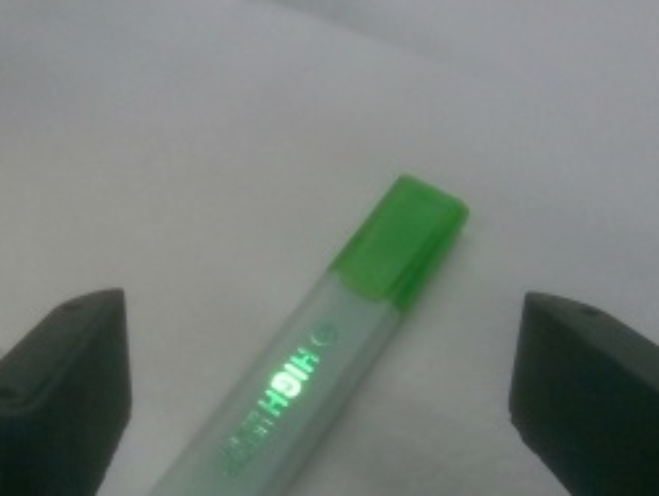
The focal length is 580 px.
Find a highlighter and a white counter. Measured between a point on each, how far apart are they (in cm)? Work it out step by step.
Highlighter: pixel (309, 365), depth ≈ 14.2 cm
White counter: pixel (636, 127), depth ≈ 18.4 cm
Difference in the image plane ≈ 13.0 cm
Depth difference = 18.4 - 14.2 = 4.2 cm
Total distance = sqrt(difference in the image plane^2 + depth difference^2) = sqrt(13.0^2 + 4.2^2) = 13.7 cm
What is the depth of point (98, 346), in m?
0.085
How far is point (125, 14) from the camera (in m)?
0.234
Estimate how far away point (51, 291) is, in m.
0.175
